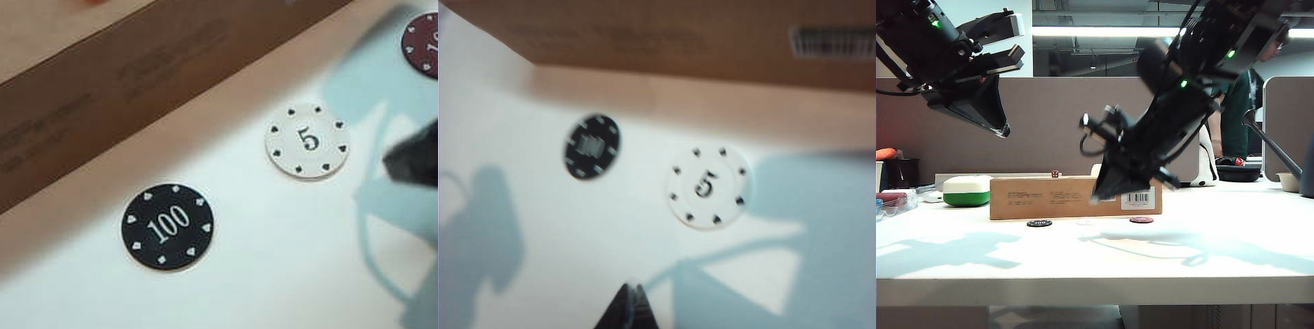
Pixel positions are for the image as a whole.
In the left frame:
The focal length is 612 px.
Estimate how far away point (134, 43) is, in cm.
23.4
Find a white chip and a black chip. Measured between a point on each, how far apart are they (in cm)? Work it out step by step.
White chip: at (306, 141), depth ≈ 27.7 cm
Black chip: at (169, 226), depth ≈ 25.7 cm
Difference in the image plane ≈ 7.0 cm
Depth difference = 27.7 - 25.7 = 2.0 cm
Total distance = √(difference in the image plane² + depth difference²) = √(7.0² + 2.0²) = 7.3 cm
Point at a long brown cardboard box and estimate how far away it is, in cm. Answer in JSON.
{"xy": [89, 48], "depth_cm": 22.1}
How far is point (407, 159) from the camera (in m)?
0.22
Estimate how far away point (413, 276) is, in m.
0.25
